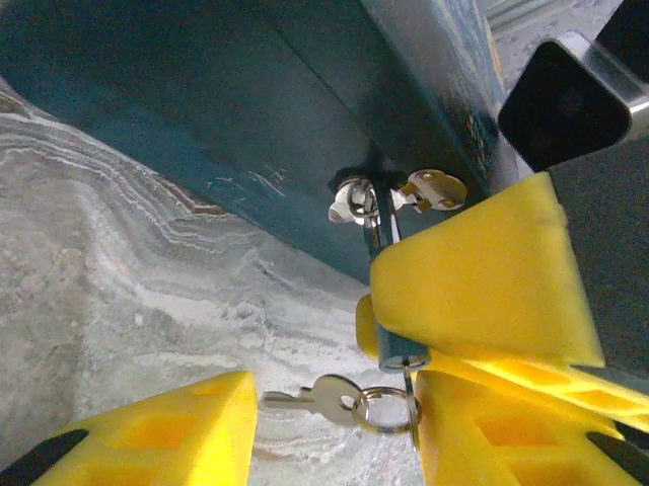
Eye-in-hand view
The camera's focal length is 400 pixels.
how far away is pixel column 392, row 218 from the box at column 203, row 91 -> 5.4 centimetres.
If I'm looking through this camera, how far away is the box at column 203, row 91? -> 8.0 centimetres.
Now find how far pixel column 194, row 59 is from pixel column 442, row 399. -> 7.9 centimetres.
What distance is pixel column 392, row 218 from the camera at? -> 10.4 centimetres.
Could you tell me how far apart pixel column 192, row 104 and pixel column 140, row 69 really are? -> 1.2 centimetres.
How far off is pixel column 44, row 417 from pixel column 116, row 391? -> 1.4 centimetres.
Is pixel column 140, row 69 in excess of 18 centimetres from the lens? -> Nope.
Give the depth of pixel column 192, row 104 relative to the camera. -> 8.4 centimetres.
